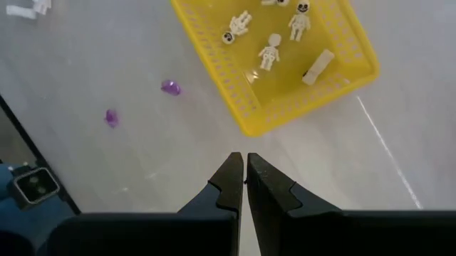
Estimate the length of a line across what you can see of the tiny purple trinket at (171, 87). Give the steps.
True size: about 2.5 cm
Edges: (161, 83), (180, 91)
Apparent size = sqrt((180 - 161)^2 + (91 - 83)^2) = 21 px
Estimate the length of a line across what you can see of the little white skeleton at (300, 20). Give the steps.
True size: about 1.6 cm
Edges: (291, 20), (309, 20)
Apparent size = 309 - 291 = 18 px
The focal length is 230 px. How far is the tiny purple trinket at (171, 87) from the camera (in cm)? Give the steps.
Distance = focal length * true size / apparent size = 230 * 2.5 / 21 = 27.4 cm
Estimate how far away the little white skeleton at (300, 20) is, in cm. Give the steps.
Distance = focal length * true size / apparent size = 230 * 1.6 / 18 = 20.4 cm
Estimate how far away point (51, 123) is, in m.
0.336
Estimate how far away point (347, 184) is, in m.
0.238
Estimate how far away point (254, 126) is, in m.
0.200
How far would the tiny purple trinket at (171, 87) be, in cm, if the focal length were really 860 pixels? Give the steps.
Distance = focal length * true size / apparent size = 860 * 2.5 / 21 = 102.4 cm
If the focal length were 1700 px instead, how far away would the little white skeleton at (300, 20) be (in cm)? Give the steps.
Distance = focal length * true size / apparent size = 1700 * 1.6 / 18 = 151.1 cm
